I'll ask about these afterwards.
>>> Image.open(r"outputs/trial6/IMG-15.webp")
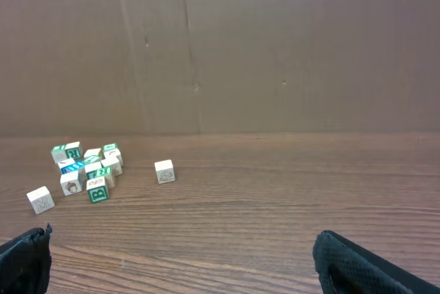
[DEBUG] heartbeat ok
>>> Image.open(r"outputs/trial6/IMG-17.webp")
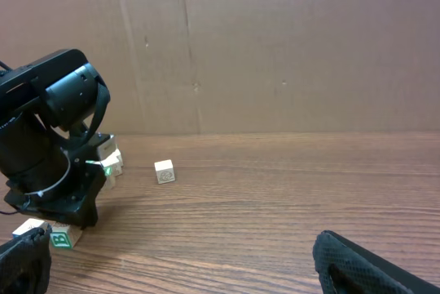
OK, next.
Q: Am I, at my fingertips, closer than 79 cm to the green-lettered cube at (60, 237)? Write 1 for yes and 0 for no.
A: 1
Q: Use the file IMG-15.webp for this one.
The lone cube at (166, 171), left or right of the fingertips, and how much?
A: 4.0 cm left
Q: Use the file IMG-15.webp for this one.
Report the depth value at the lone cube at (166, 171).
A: about 46.3 cm
